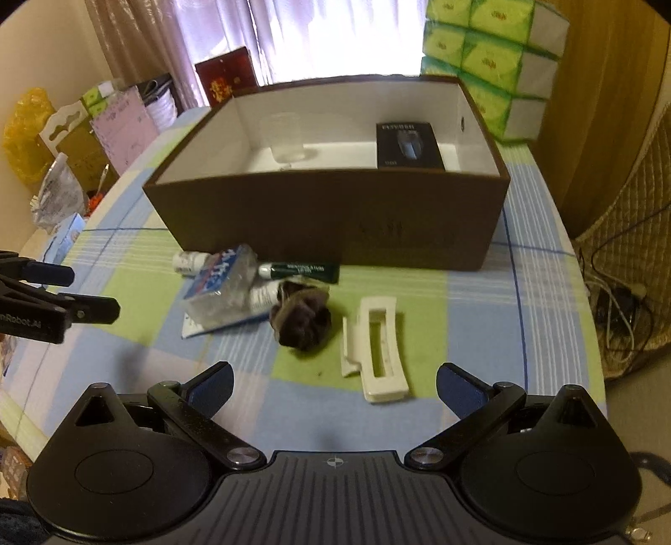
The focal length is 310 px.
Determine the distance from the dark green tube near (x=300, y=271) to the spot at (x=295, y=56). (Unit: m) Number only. 1.278
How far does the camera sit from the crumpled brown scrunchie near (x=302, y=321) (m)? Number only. 0.243
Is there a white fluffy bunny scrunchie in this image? no
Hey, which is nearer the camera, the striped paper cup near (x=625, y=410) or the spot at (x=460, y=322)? striped paper cup not found
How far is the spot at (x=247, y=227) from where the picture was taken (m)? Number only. 0.280
